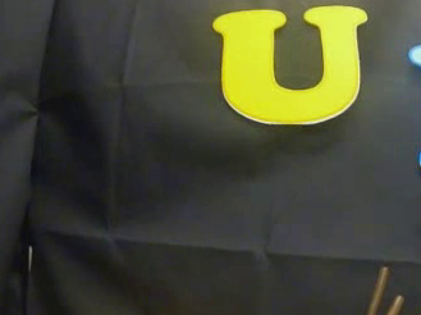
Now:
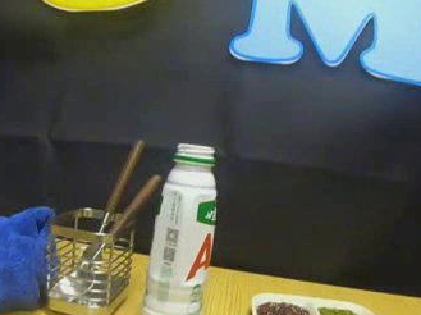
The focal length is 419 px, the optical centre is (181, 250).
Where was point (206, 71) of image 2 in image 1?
[401, 184]
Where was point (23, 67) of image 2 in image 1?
[229, 179]
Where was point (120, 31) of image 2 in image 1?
[315, 142]
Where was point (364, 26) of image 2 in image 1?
out of view
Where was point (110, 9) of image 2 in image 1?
[308, 123]
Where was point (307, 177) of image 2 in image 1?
out of view
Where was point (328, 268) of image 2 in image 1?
out of view
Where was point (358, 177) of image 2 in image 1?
out of view
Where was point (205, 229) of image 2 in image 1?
out of view
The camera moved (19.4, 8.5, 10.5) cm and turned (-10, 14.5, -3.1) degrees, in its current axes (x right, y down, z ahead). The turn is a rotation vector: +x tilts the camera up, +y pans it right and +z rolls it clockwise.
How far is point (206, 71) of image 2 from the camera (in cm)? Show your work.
Match in image 1: (401, 184)
Lens distortion: too large to triangulate
Depth by eye ≈ 61.9 cm
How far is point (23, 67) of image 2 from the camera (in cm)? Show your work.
Match in image 1: (229, 179)
Lens distortion: too large to triangulate
Depth by eye ≈ 65.8 cm
